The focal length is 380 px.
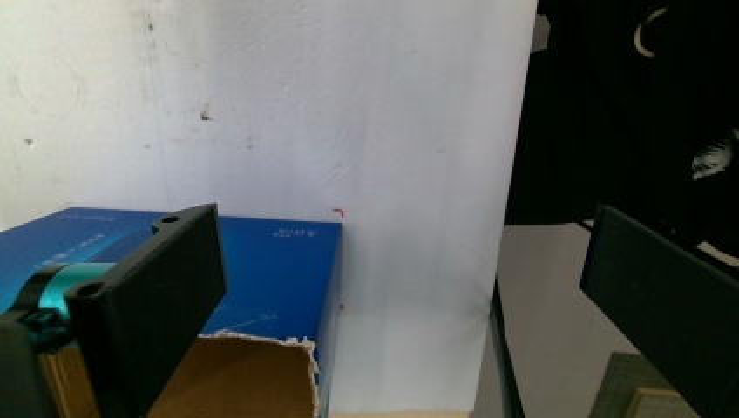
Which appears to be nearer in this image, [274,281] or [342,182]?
[274,281]

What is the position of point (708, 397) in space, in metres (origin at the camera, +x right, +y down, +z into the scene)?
(0.061, 0.034, 0.068)

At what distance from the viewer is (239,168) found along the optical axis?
32.4 centimetres

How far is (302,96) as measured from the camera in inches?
12.03

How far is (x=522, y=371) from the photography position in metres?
1.157

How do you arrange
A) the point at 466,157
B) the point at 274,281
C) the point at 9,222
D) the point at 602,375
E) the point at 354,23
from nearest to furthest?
the point at 274,281
the point at 354,23
the point at 466,157
the point at 9,222
the point at 602,375

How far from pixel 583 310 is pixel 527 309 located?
16.1cm

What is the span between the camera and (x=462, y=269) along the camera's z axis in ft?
1.152

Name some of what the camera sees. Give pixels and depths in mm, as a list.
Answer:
- box (269,270): 250 mm

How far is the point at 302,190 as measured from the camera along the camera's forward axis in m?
0.329

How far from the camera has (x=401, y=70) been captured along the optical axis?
0.299 m

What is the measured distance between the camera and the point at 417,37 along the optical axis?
29.1 cm

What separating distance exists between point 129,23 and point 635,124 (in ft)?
1.498

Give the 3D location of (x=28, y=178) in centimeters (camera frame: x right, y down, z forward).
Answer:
(-29.9, -2.7, 32.9)

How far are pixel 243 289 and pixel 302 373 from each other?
0.065 metres

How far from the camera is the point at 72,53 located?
0.297 m

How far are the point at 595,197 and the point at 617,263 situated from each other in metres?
0.357

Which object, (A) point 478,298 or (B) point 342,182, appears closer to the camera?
(B) point 342,182
